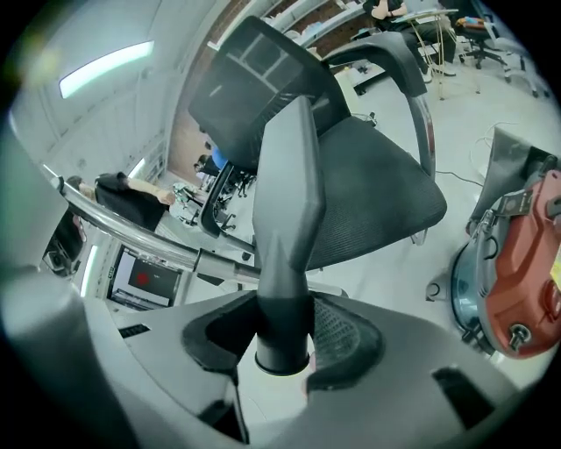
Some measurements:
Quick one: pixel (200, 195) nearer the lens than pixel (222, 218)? Yes
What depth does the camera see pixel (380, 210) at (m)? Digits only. 0.20
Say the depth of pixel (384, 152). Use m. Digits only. 0.23
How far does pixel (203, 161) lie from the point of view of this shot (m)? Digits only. 2.42
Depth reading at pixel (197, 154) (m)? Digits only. 3.34
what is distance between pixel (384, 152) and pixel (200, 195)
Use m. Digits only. 2.51
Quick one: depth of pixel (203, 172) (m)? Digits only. 2.32
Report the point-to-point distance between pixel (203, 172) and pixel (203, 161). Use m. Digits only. 0.33
